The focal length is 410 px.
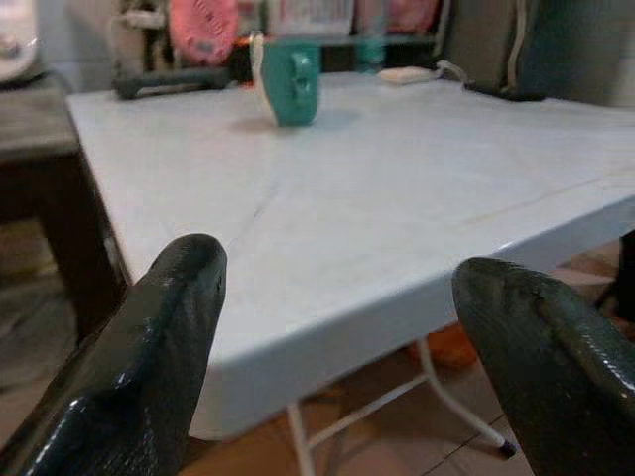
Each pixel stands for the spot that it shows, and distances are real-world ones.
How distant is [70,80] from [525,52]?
1114 mm

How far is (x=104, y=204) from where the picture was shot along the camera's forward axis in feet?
0.968

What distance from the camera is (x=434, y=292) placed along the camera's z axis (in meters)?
0.211

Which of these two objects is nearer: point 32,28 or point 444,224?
point 444,224

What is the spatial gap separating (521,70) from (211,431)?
3.606 ft

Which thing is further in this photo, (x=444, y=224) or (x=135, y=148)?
(x=135, y=148)

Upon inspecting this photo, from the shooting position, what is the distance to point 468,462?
2.813 ft

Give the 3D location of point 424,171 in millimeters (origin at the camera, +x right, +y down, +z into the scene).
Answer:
(91, -58, 354)

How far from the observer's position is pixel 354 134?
46.0 centimetres

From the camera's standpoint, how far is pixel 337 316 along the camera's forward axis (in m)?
0.184

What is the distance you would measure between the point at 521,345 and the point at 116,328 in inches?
2.79

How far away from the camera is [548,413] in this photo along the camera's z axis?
0.068 metres

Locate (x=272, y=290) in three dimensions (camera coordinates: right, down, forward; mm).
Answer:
(-24, 26, 199)

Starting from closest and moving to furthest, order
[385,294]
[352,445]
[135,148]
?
[385,294] < [135,148] < [352,445]

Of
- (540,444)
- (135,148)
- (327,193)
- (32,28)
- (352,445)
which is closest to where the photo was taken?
(540,444)

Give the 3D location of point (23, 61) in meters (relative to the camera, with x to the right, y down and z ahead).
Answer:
(-0.512, -0.301, 0.692)

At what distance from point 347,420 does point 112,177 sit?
66.5 cm

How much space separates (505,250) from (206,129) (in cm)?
36.7

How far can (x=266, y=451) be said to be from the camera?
2.861 ft

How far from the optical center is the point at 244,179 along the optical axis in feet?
1.094

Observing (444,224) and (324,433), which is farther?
(324,433)

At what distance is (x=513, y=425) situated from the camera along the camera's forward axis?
0.079m

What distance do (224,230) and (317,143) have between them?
0.673 ft
